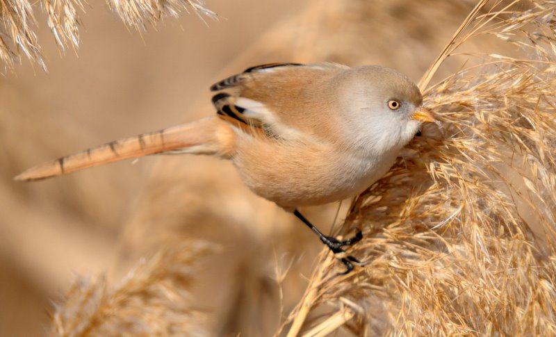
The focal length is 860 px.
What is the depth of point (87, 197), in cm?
41.2
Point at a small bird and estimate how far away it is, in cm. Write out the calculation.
Pixel: (289, 135)
Edge pixels: (18, 177), (431, 121)
Span in the image = sqrt((431 - 18)^2 + (177 - 121)^2) = 417 px
Actual span ≈ 14.6 cm
Distance from the camera = focal length * actual span / span in the image = 860 * 14.6 / 417 = 30.1 cm
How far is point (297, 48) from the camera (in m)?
0.367
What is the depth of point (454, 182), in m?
0.269
